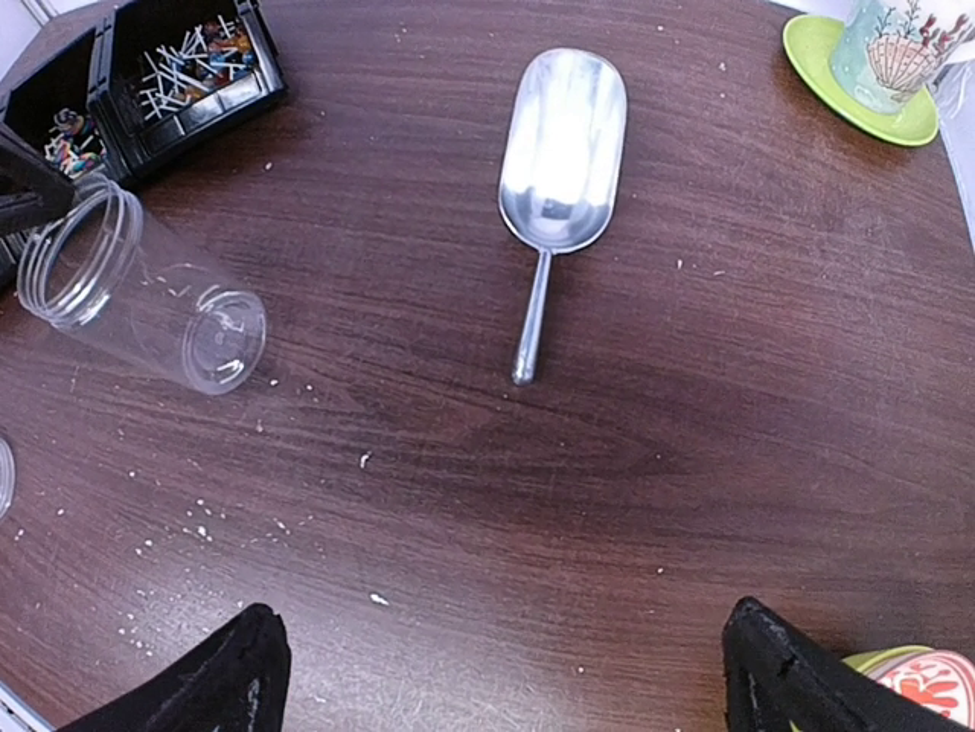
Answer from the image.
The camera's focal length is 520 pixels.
<question>Tell me the distance from the viewpoint to the shiny metal scoop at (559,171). Measure in centimeters. Reply in plain English.</question>
<answer>Looks like 24.2 cm.</answer>
<question>Tell me the distance from the viewpoint to the mug at (895,44). Measure in centimeters. Reply in plain English.</question>
<answer>Looks like 23.7 cm.</answer>
<question>How far is the mug at (895,44) displaced sideways from the gripper fingers in centimeters? Reply in plain English.</question>
<answer>Just about 27.7 cm right.</answer>
<question>how much sideways and how much vertical for the gripper to target the shiny metal scoop
Measure in centimeters. Reply in plain English.</question>
<answer>I'd say 3.0 cm right and 7.6 cm up.</answer>
